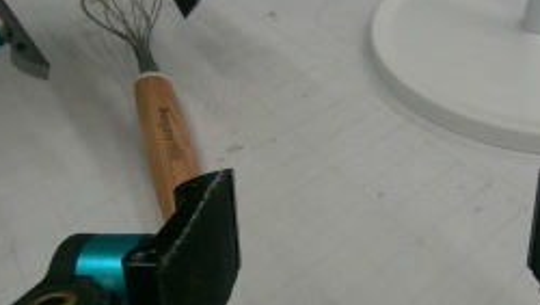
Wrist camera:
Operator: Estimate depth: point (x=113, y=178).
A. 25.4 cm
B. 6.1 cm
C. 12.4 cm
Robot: A
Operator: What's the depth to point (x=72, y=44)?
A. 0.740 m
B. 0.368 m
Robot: B
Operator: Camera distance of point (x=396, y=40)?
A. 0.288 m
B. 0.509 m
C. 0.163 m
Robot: A
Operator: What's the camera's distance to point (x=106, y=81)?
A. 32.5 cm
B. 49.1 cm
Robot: A
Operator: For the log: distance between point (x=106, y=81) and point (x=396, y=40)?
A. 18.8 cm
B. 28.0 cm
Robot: A
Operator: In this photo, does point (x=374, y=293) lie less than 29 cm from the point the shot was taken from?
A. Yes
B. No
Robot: A
